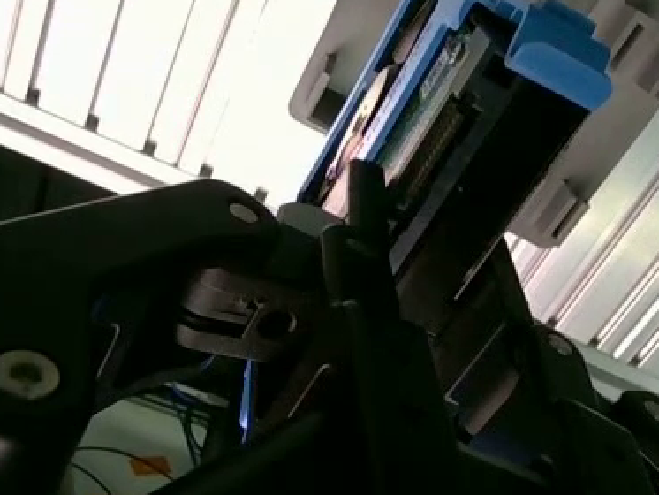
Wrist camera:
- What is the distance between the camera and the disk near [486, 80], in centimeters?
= 13.1
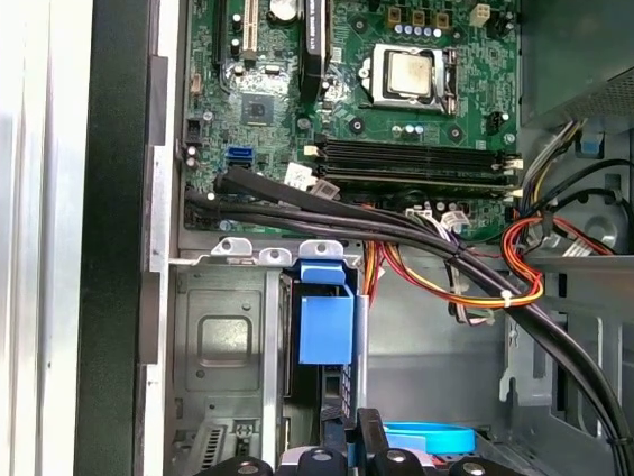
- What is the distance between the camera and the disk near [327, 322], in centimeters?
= 17.0
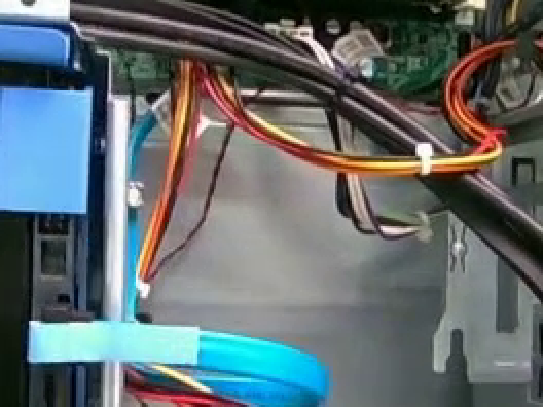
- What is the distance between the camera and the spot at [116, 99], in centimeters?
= 18.3
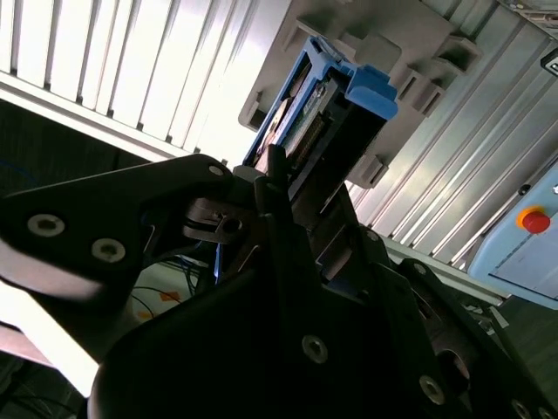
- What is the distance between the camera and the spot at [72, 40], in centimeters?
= 40.1
